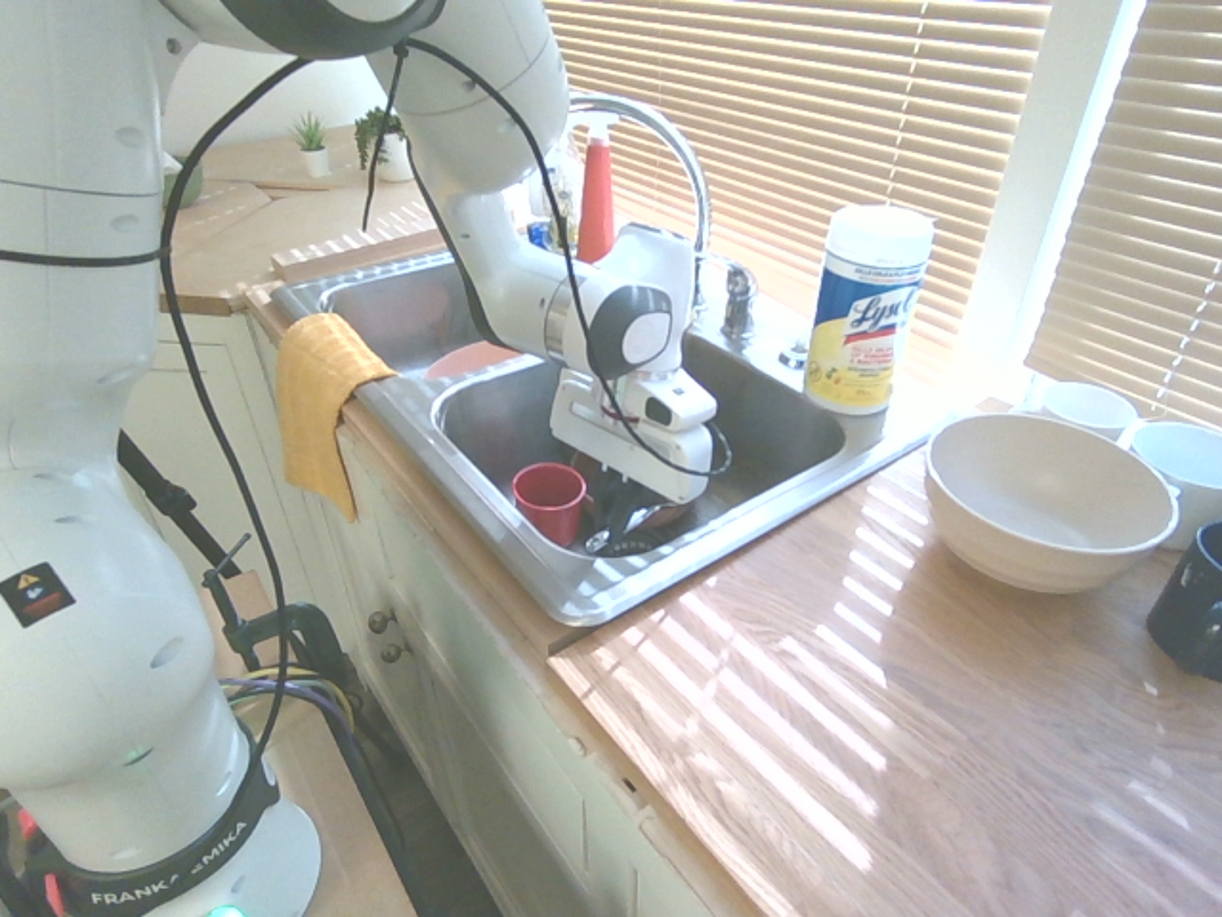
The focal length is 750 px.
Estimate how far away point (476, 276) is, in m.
0.652
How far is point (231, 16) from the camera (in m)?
0.305
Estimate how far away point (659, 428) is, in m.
0.731
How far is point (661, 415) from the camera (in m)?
0.717
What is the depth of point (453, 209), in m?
0.572
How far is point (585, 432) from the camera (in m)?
0.818
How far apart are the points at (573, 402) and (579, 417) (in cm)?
1.8
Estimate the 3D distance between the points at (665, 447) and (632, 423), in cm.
4.3
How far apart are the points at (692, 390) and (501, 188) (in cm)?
31.4
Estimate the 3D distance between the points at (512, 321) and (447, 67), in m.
0.270
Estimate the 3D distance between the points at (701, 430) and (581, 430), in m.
0.145
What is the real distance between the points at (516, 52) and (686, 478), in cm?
41.8
